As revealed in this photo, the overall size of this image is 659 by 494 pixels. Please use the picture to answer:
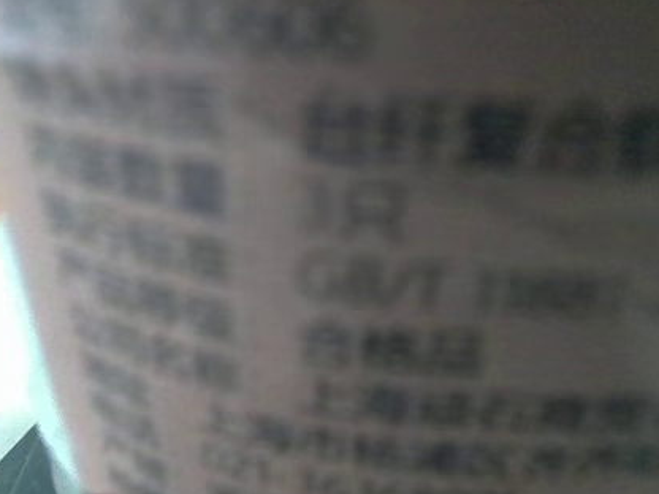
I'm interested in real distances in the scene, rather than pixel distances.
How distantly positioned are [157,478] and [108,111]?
33 mm

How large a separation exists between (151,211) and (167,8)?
0.59 inches

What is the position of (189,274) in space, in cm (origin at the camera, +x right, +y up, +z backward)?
(-1.1, -0.2, -5.0)

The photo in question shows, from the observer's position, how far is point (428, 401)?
49 mm

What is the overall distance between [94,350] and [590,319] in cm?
4.2

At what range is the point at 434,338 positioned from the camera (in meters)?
0.048

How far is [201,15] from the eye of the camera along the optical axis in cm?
4.5

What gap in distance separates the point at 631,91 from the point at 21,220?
0.050 meters

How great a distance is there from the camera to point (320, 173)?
0.150ft

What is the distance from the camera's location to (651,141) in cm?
4.2

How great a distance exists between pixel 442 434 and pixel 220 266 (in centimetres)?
2.2

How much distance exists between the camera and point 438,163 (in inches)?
1.75

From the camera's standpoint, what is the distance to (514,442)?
5.0 cm

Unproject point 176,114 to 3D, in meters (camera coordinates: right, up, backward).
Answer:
(-0.011, 0.010, -0.047)

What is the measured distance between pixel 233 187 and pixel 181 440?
24 mm

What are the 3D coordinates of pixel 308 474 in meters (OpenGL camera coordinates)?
(-0.002, -0.020, -0.053)

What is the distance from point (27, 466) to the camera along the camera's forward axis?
6.6 cm

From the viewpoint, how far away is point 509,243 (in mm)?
45
